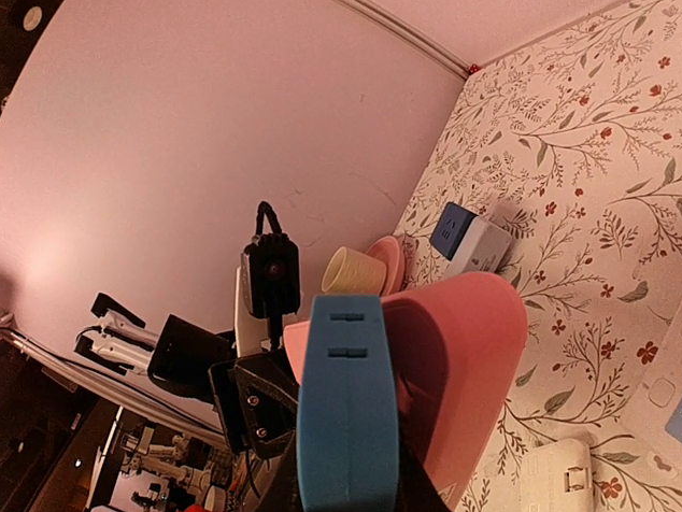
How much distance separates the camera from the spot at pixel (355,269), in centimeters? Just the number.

62.9

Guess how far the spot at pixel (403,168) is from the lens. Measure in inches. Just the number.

30.5

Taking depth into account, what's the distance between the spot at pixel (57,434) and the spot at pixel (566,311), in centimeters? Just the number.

627.1

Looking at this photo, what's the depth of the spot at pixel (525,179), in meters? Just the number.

0.406

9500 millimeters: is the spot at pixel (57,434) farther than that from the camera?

No.

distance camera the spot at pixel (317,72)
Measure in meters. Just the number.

0.701

